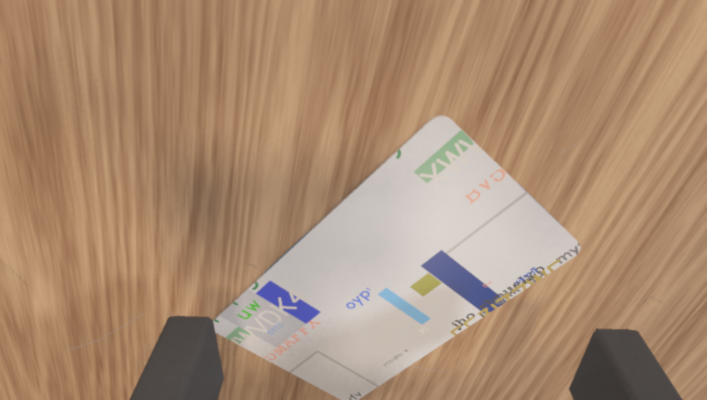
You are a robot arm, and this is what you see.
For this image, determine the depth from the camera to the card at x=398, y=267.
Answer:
around 117mm
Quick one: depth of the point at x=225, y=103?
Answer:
around 94mm
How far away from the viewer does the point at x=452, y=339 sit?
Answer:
around 134mm
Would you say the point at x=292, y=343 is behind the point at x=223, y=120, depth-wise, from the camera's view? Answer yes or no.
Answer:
yes
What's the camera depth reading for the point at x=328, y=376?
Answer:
around 141mm
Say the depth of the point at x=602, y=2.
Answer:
around 84mm
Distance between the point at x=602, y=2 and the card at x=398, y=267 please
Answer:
around 71mm
